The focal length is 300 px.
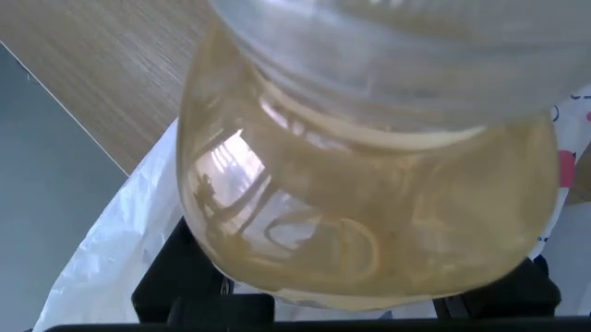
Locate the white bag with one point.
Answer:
[110,249]

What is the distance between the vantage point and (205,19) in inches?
9.23

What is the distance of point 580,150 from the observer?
171mm

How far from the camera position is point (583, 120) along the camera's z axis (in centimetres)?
17.4

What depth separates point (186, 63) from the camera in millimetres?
218

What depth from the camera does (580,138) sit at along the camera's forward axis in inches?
6.80

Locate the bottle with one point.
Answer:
[370, 184]

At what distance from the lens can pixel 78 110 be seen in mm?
201
